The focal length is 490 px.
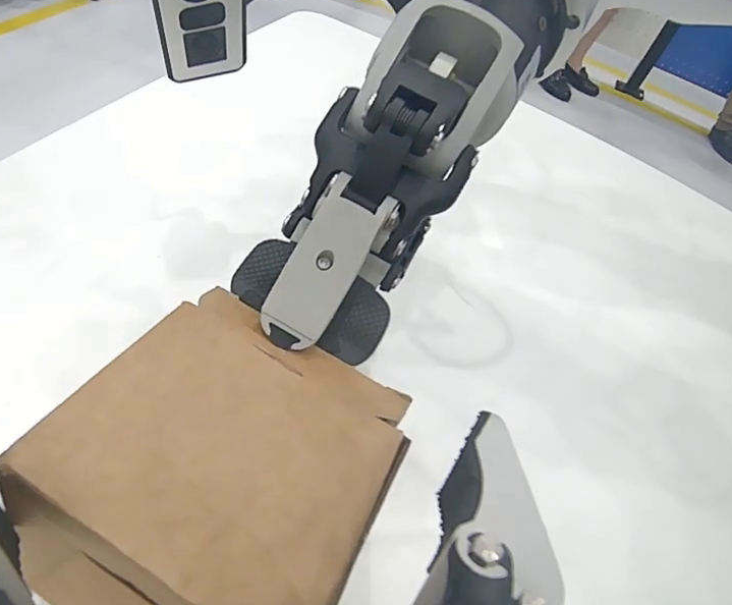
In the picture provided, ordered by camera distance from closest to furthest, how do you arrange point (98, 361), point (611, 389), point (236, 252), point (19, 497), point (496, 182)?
point (19, 497), point (98, 361), point (236, 252), point (611, 389), point (496, 182)

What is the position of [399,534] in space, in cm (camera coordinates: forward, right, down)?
(20.9, 1.7, 9.9)

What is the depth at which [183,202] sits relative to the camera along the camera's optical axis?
0.314 meters

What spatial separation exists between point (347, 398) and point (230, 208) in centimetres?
21.7

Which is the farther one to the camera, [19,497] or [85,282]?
[85,282]

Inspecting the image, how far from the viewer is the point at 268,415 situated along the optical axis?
129 mm

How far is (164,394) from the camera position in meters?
0.118

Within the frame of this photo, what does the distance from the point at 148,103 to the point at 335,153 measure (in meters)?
0.291

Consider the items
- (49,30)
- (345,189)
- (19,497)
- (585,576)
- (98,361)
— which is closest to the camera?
(19,497)

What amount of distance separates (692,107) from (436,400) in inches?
125.77

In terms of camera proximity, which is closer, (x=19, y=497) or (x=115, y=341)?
(x=19, y=497)

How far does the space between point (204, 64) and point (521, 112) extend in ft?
1.434

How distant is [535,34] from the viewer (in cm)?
20.2

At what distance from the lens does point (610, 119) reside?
8.279 feet

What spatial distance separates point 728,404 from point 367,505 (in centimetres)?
33.1

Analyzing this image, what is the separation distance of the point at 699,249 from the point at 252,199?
393 mm

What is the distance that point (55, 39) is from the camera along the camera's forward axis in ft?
5.792

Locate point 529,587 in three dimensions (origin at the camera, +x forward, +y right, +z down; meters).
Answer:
(0.086, 0.029, 0.049)

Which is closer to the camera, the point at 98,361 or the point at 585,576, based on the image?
the point at 98,361

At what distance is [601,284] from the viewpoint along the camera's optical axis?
1.336 feet

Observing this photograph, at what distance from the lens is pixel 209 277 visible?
275 mm

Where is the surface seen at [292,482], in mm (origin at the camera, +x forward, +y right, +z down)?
(119, -17, 45)

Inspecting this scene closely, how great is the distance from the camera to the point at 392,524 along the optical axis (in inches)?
8.30
